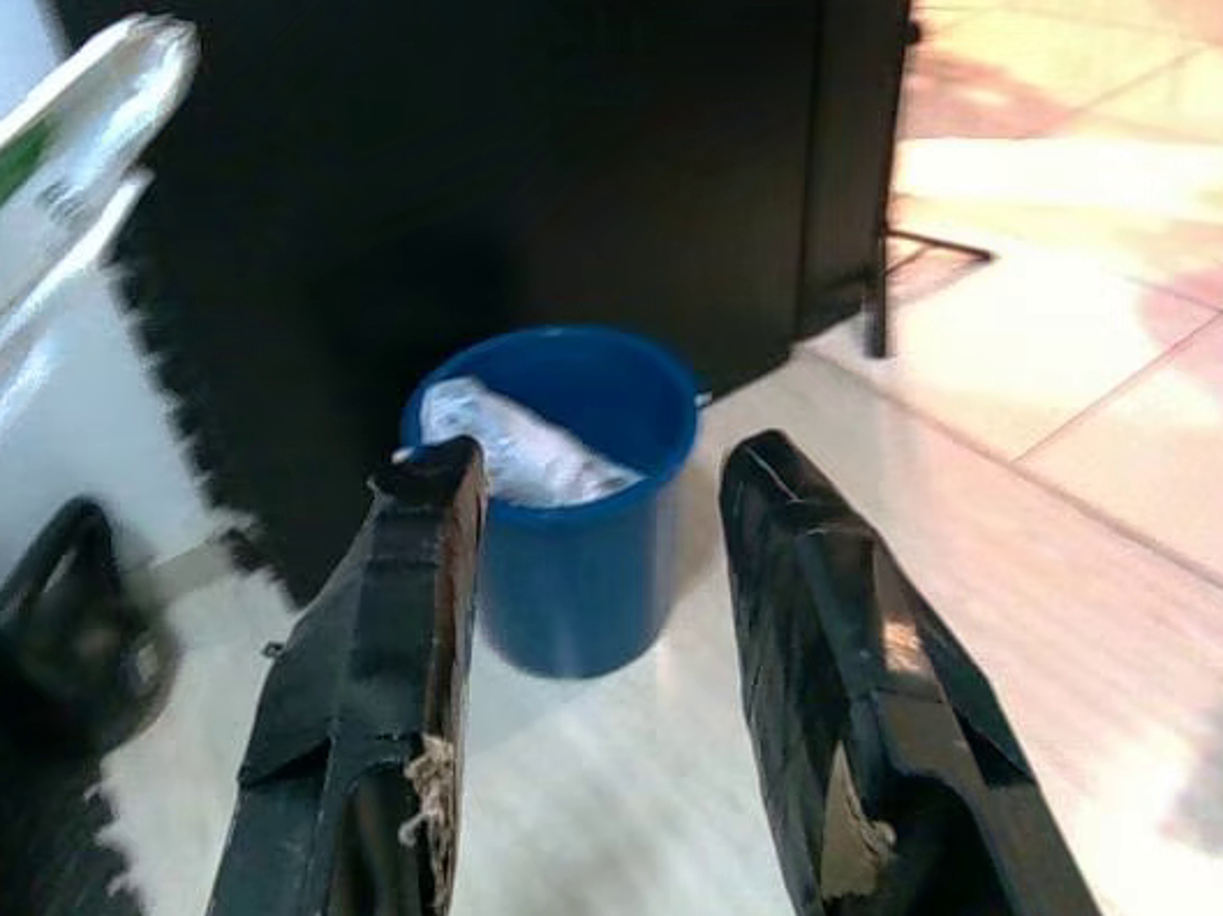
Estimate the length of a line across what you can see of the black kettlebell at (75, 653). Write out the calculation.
Real size ≈ 20.2 cm
Edges: (23, 559), (123, 739)
Size in pixels = √((123 - 23)² + (739 - 559)²) = 206 px
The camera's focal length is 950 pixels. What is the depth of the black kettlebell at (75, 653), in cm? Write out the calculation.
Distance from the camera = focal length × real size / size in pixels = 950 × 20.2 / 206 = 93.2 cm
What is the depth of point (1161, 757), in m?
0.824
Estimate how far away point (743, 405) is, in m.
1.246
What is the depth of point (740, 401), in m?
1.256
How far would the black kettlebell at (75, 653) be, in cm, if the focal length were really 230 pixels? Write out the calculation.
Distance from the camera = focal length × real size / size in pixels = 230 × 20.2 / 206 = 22.6 cm
